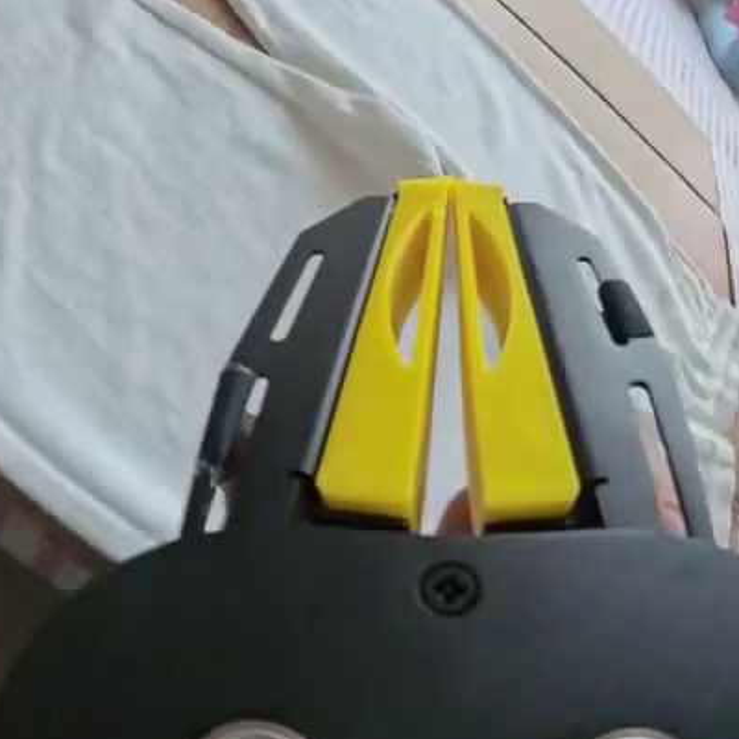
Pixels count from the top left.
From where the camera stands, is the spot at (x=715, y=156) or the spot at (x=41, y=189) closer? It looks like the spot at (x=41, y=189) is nearer.
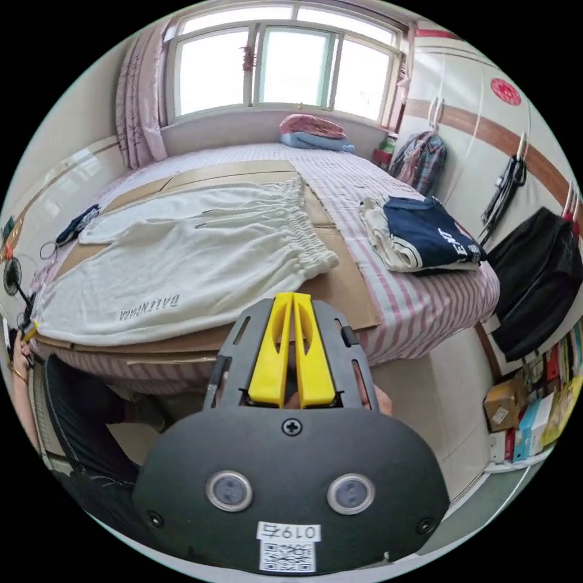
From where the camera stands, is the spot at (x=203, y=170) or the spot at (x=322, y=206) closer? It looks like the spot at (x=322, y=206) is nearer.
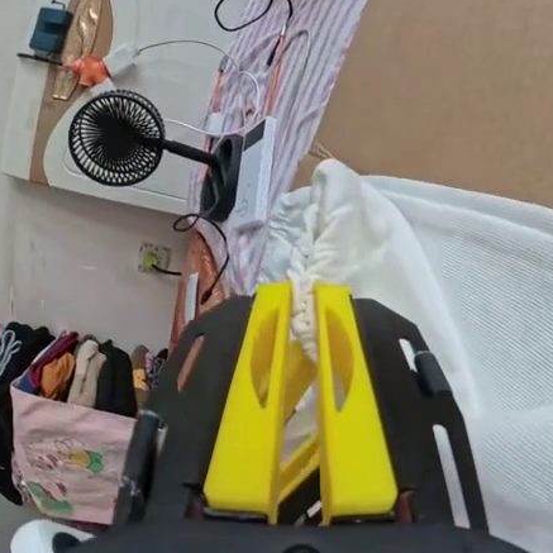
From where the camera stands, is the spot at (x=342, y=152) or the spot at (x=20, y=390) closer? It looks like the spot at (x=342, y=152) is nearer.
